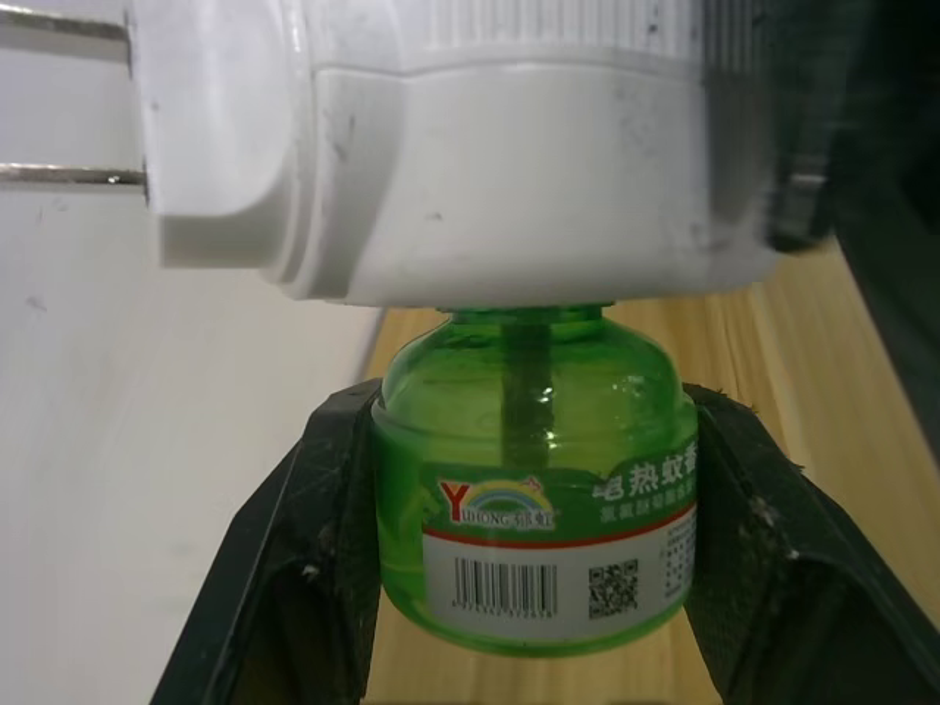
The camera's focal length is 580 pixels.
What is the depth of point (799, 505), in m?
0.061
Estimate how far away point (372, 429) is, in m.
0.077
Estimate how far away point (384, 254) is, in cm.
5.6
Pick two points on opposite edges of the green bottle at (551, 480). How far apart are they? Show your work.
Real span: about 3.9 cm
Opposite edges: (376, 487), (693, 476)
Span in the image = sqrt((693 - 376)^2 + (487 - 476)^2) = 317 px
